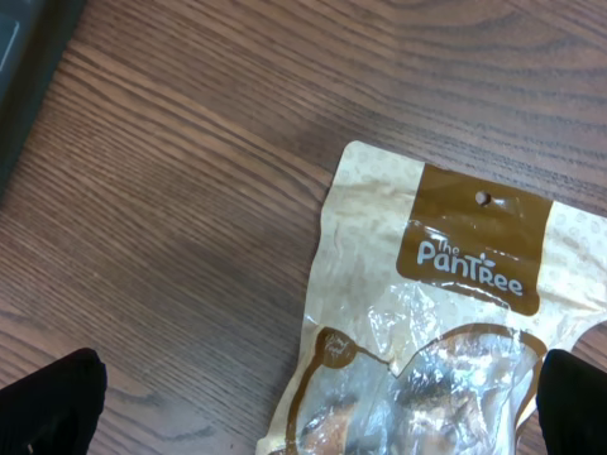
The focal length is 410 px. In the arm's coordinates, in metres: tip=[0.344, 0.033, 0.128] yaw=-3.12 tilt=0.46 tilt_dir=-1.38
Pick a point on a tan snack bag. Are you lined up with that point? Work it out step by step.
Tan snack bag: at (469, 272)
Where the gripper would land: (332, 293)
Error right in the image ≈ 0.066 m
Error up in the image ≈ 0.013 m
Image right, in the arm's axes = (cos(yaw), sin(yaw)) = (cos(-3.12), sin(-3.12)) = (-1.000, -0.022)
Image up, in the arm's axes = (-sin(yaw), cos(yaw)) = (0.022, -1.000)
Move = error right * image right + error up * image up = 0.066 * (-1.000, -0.022) + 0.013 * (0.022, -1.000) = (-0.066, -0.014) m
Target = tip + move = (0.344, 0.033) + (-0.066, -0.014) = (0.278, 0.019) m
Length of the move = sqrt((-0.066)^2 + (-0.014)^2) = 0.067 m
Lined up (within 0.02 m)? 0.067 >= 0.02, so no
